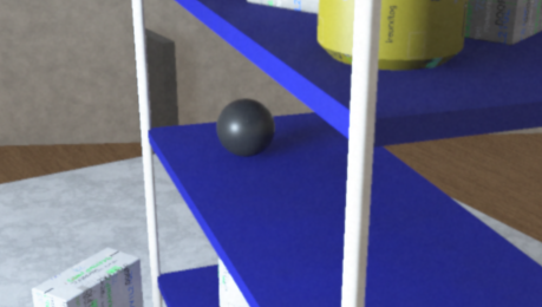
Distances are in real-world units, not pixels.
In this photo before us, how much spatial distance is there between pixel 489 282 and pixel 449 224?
7.8cm

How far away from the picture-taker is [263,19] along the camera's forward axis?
1.431ft

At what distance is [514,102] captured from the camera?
302 mm

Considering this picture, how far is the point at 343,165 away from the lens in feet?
2.058

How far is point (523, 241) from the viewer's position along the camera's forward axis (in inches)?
45.41

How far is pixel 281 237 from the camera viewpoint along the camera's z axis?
20.12 inches

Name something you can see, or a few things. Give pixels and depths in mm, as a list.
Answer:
- ball (246, 128): 617 mm

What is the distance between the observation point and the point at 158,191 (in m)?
1.321

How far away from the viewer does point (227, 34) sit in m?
0.431

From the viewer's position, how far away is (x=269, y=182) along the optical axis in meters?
0.596

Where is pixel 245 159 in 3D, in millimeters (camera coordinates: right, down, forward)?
(-20, 5, 638)

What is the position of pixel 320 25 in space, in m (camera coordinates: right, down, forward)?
(0.022, -0.056, 0.357)
